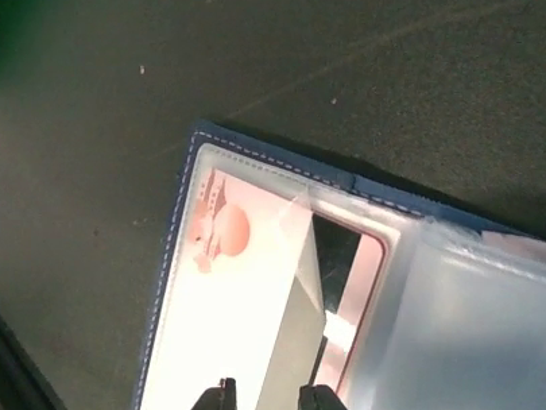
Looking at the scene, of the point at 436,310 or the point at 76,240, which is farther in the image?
the point at 76,240

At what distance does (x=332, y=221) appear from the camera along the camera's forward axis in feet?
0.363

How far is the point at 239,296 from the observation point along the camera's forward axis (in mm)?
128

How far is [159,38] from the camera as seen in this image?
0.166 m

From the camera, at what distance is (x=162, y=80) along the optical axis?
165mm

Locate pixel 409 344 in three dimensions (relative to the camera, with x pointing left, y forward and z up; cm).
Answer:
(-2.5, 9.6, -2.6)

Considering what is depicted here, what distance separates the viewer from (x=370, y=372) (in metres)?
0.103

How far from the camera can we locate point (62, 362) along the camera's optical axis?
21.0 cm

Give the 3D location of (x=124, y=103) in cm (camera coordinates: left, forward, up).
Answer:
(5.0, 17.9, 3.4)

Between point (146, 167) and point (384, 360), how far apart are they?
10.3cm

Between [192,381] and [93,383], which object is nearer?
[192,381]

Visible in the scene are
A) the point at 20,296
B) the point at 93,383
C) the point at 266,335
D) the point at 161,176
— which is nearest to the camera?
the point at 266,335

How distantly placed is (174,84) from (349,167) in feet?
0.227

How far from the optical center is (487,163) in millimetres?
99

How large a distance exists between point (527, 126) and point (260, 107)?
65mm

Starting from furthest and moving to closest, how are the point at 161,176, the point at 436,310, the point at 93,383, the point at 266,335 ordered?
the point at 93,383
the point at 161,176
the point at 266,335
the point at 436,310

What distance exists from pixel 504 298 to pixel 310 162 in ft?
0.182

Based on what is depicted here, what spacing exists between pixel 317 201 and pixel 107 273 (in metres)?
0.104

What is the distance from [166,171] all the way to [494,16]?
10.1 cm

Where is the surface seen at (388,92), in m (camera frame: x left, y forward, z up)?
(-0.024, 0.113, 0.024)

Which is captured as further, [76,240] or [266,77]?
[76,240]

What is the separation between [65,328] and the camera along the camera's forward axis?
20.8 centimetres

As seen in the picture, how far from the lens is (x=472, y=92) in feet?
0.332
